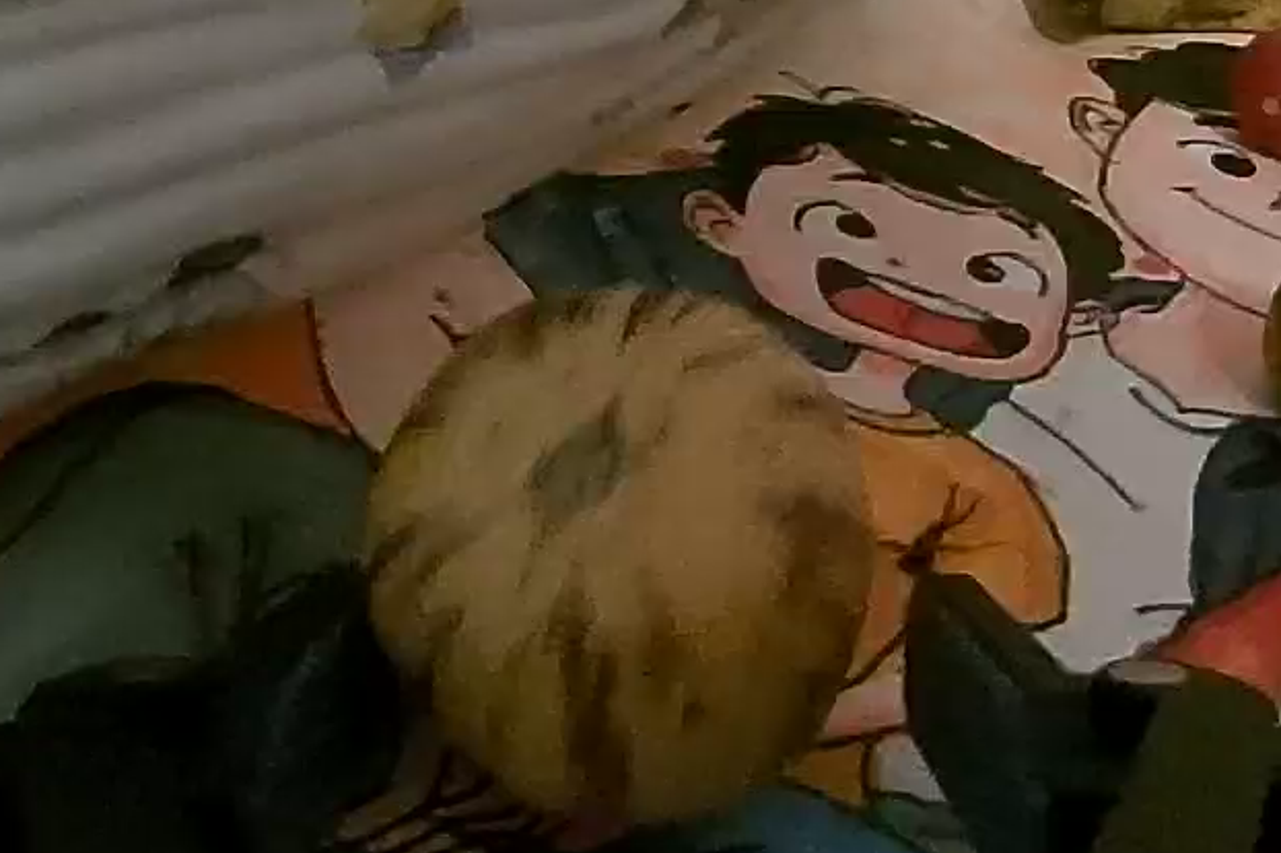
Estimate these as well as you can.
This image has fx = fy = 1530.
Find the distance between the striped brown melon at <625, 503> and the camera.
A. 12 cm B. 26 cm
A.
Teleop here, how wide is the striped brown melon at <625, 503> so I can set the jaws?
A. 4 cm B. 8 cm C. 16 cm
A.
